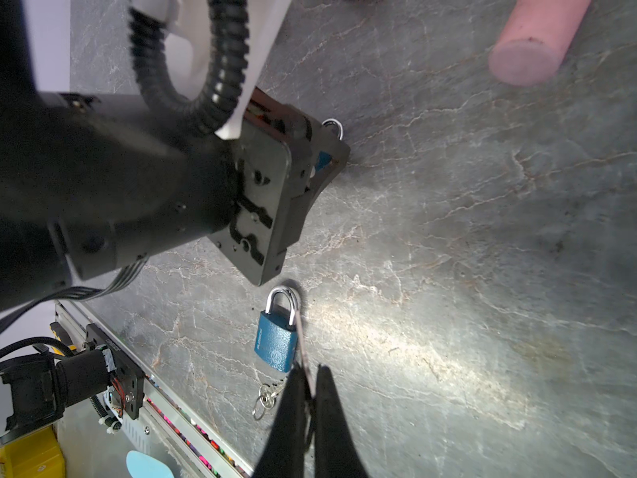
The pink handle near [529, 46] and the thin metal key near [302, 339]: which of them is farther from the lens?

the thin metal key

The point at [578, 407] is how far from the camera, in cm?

13.5 centimetres

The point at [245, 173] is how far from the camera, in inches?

4.1 inches

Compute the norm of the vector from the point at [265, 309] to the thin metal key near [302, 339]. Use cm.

4.0 centimetres

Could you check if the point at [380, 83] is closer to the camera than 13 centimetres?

no

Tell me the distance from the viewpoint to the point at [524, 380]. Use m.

0.146 metres

